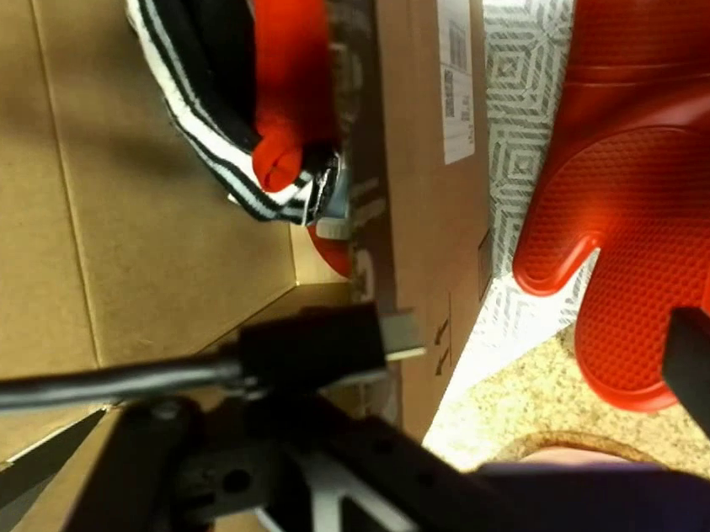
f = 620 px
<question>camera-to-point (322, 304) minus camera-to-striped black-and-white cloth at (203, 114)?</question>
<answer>15.2 cm</answer>
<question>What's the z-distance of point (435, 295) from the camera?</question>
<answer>25.6 cm</answer>
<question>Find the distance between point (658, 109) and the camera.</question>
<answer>38.5 cm</answer>
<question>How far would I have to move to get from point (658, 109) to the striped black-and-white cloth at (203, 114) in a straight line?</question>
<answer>28.0 cm</answer>
